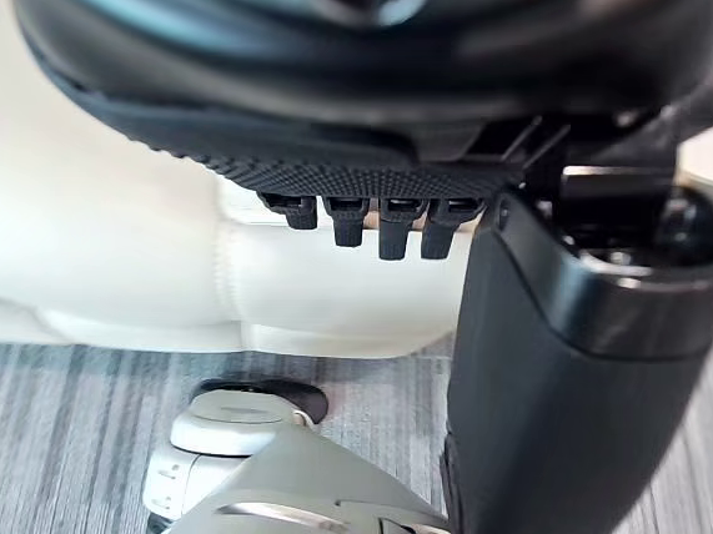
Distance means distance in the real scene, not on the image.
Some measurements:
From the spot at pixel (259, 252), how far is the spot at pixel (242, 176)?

177 millimetres

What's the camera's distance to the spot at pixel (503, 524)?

59 millimetres

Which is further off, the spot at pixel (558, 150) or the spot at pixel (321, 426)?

the spot at pixel (321, 426)

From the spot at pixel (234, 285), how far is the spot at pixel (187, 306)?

56 millimetres

